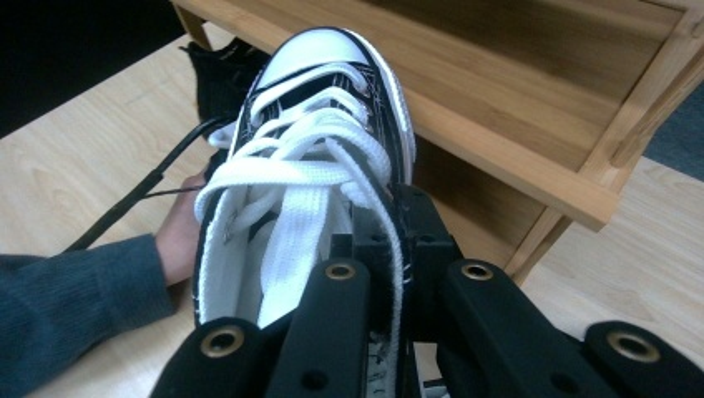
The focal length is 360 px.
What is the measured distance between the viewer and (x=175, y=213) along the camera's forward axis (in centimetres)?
32.6

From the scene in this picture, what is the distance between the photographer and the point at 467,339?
64 millimetres

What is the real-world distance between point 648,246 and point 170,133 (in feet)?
1.865

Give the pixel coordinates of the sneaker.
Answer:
[316, 125]

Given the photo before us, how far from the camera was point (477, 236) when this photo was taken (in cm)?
36.5

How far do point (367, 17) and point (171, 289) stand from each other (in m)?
0.311

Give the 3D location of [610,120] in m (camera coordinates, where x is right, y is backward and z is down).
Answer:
(0.147, -0.202, -0.045)

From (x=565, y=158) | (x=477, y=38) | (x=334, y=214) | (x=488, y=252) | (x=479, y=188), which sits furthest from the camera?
(x=479, y=188)

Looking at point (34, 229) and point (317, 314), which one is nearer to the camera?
point (317, 314)

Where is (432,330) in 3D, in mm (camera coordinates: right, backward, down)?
(19, -83, 30)

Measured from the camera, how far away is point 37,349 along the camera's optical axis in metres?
0.273

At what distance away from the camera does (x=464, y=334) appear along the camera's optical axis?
2.56 inches

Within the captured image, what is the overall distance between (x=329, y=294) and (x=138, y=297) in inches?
11.46

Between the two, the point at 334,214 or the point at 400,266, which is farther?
the point at 334,214

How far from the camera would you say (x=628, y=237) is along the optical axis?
359 mm

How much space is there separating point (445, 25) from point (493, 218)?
20.1 centimetres

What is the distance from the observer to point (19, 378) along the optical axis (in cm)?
27.8

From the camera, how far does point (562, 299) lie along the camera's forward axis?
330 mm
